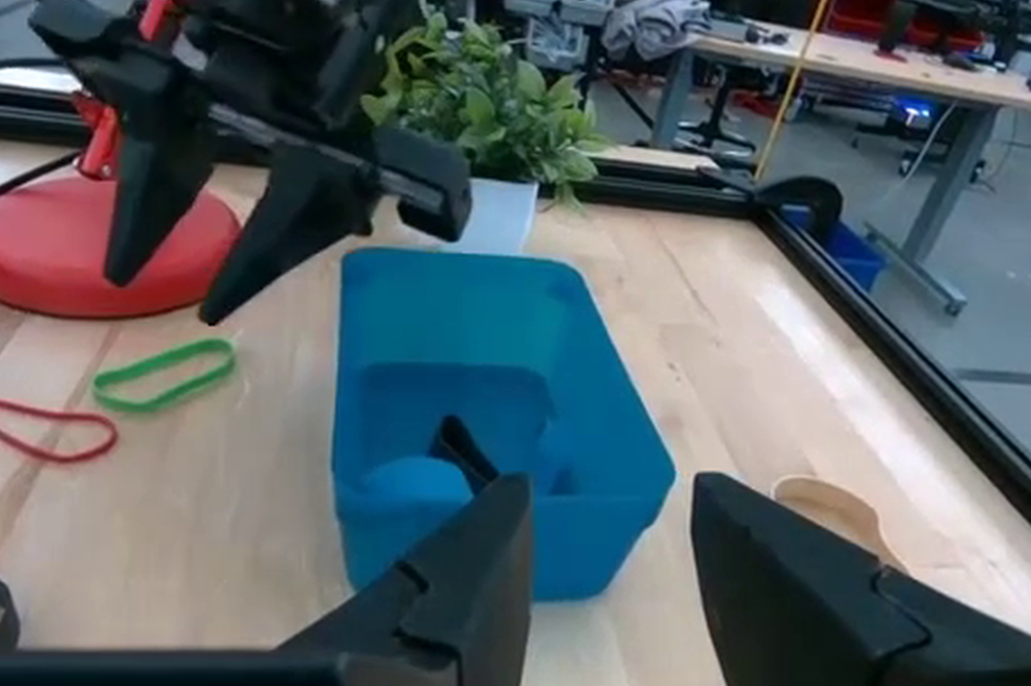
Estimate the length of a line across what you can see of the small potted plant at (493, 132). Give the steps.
Physical span ≈ 13.2 cm
Edges: (424, 22), (536, 200)
Span in pixels = √((536 - 424)² + (200 - 22)²) = 210 px
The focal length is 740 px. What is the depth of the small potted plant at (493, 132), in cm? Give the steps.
Distance = focal length · physical span / span in pixels = 740 · 13.2 / 210 = 46.5 cm
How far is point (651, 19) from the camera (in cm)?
200.1
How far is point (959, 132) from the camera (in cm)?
268.4
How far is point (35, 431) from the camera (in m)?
0.33
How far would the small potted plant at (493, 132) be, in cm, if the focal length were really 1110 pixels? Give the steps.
Distance = focal length · physical span / span in pixels = 1110 · 13.2 / 210 = 69.8 cm
